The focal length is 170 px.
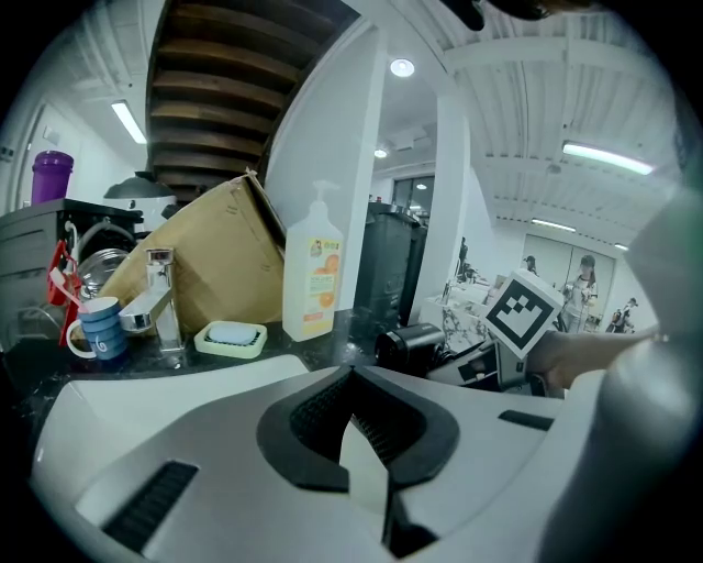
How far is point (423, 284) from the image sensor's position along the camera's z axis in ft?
4.257

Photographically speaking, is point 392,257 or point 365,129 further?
point 392,257

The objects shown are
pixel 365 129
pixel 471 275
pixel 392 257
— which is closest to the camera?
pixel 365 129

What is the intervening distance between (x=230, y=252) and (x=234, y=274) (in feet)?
0.142

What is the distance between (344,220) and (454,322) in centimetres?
78.6

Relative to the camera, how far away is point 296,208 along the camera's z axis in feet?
3.706

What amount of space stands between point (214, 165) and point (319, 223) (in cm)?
207.3

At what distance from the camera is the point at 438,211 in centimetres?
116.1

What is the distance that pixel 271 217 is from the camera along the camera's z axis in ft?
0.895

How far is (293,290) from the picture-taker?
11.69 inches

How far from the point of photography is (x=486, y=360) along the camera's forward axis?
0.148 meters

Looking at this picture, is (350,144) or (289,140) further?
(289,140)

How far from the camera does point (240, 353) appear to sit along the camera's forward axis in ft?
0.760

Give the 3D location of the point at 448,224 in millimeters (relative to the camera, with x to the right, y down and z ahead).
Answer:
(748, -440, 1118)

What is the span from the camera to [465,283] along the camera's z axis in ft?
7.184

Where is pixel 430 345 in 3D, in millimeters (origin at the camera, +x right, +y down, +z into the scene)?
(133, 105, 251)

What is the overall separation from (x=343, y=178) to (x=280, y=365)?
80.9cm

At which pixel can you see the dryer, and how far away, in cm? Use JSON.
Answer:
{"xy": [413, 343], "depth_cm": 24.7}
